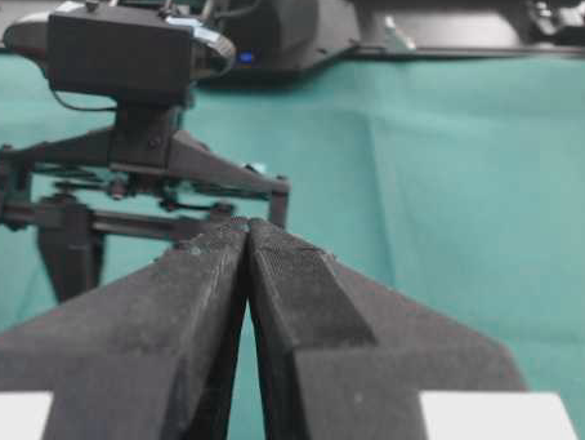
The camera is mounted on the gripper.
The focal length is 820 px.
State how much farther from the camera the surface at column 554, row 96 is than the surface at column 521, row 209.
A. 0.12 m B. 0.06 m
Answer:
A
Need the closer of the surface at column 343, row 283 and the surface at column 407, row 172 to the camera.
A. the surface at column 343, row 283 B. the surface at column 407, row 172
Answer:
A
At what distance from the camera does the surface at column 32, row 205 appear?
A. 0.60 m B. 0.36 m
Answer:
B
